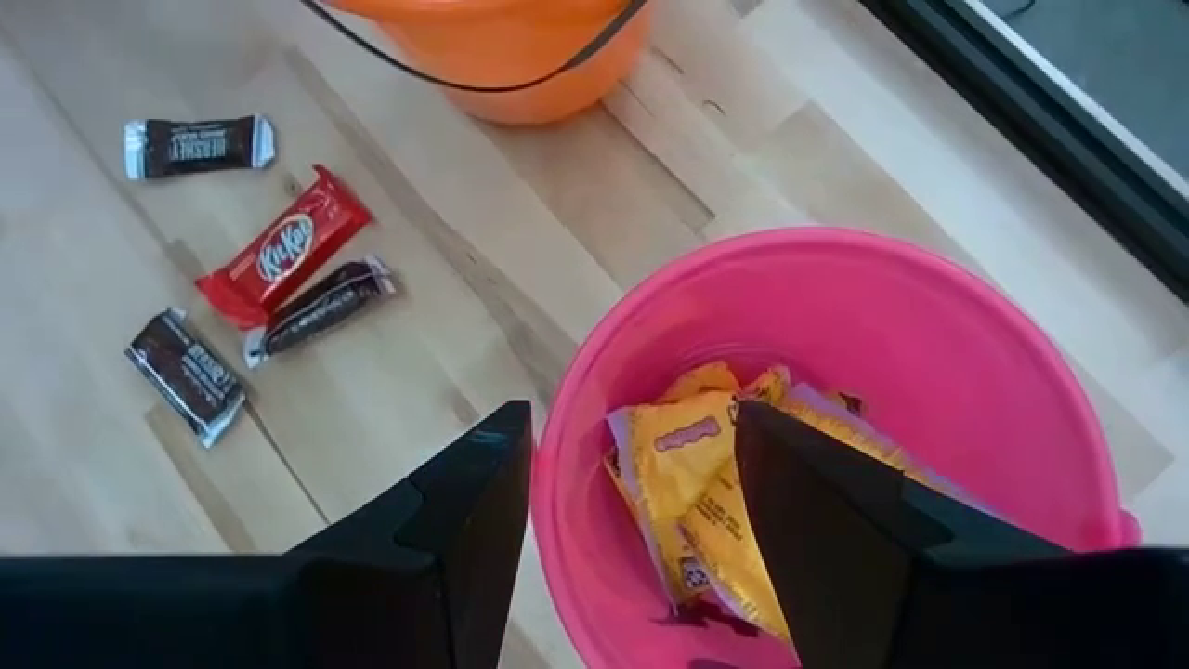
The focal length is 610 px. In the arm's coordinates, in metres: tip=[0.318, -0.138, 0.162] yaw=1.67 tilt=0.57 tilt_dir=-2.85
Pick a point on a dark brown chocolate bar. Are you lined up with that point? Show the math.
Dark brown chocolate bar: pixel (175, 361)
Spot straight below the gripper: (659, 443)
Offset right in the picture ≈ -0.230 m
Offset up in the picture ≈ 0.039 m
Picture right, in the arm's axes = (cos(yaw), sin(yaw)) = (cos(1.67), sin(1.67)) = (-0.099, 0.995)
Picture up, in the arm's axes = (-sin(yaw), cos(yaw)) = (-0.995, -0.099)
Move = offset right * picture right + offset up * picture up = -0.230 * (-0.099, 0.995) + 0.039 * (-0.995, -0.099) = (-0.016, -0.233) m
New position = tip + move = (0.318, -0.138) + (-0.016, -0.233) = (0.302, -0.371) m
Length of the move = sqrt((-0.016)^2 + (-0.233)^2) = 0.234 m
Lined up (within 0.02 m)? 0.234 >= 0.02, so no
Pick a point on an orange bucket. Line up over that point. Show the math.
Orange bucket: pixel (526, 58)
Spot straight below the gripper: (659, 443)
Offset right in the picture ≈ -0.041 m
Offset up in the picture ≈ 0.126 m
Picture right, in the arm's axes = (cos(yaw), sin(yaw)) = (cos(1.67), sin(1.67)) = (-0.099, 0.995)
Picture up, in the arm's axes = (-sin(yaw), cos(yaw)) = (-0.995, -0.099)
Move = offset right * picture right + offset up * picture up = -0.041 * (-0.099, 0.995) + 0.126 * (-0.995, -0.099) = (-0.121, -0.053) m
New position = tip + move = (0.318, -0.138) + (-0.121, -0.053) = (0.197, -0.191) m
Length of the move = sqrt((-0.121)^2 + (-0.053)^2) = 0.132 m
Lined up before the move (within 0.02 m)? 0.132 >= 0.02, so no
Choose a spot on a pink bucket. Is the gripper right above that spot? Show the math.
Pink bucket: pixel (836, 303)
Spot straight below the gripper: (659, 443)
Offset right in the picture ≈ 0.059 m
Offset up in the picture ≈ 0.043 m
Picture right, in the arm's axes = (cos(yaw), sin(yaw)) = (cos(1.67), sin(1.67)) = (-0.099, 0.995)
Picture up, in the arm's axes = (-sin(yaw), cos(yaw)) = (-0.995, -0.099)
Move = offset right * picture right + offset up * picture up = 0.059 * (-0.099, 0.995) + 0.043 * (-0.995, -0.099) = (-0.049, 0.054) m
New position = tip + move = (0.318, -0.138) + (-0.049, 0.054) = (0.269, -0.084) m
Length of the move = sqrt((-0.049)^2 + 0.054^2) = 0.073 m
Lined up (within 0.02 m)? 0.073 >= 0.02, so no
